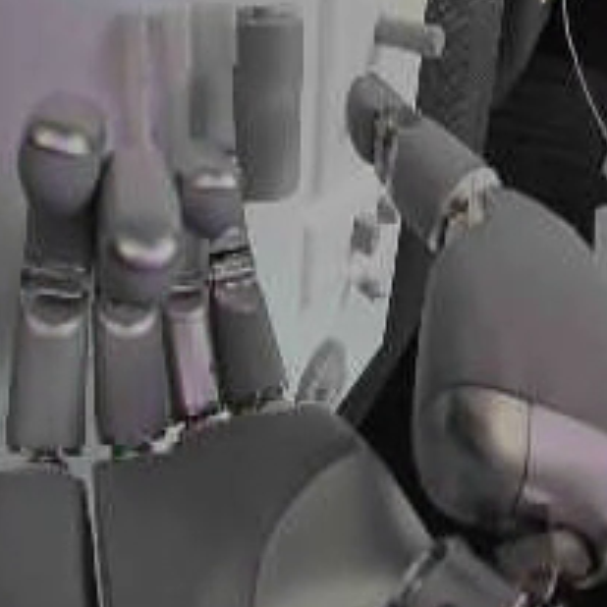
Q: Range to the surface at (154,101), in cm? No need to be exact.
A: The surface at (154,101) sits about 13 cm away.
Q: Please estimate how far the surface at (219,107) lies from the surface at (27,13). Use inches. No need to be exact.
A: 3 in
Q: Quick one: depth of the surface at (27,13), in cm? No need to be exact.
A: Its depth is about 8 cm.
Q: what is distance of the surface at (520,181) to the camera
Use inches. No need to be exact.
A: I'd say 60 in.
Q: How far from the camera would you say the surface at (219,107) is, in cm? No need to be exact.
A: Roughly 15 cm.
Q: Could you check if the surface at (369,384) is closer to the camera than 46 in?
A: Yep.
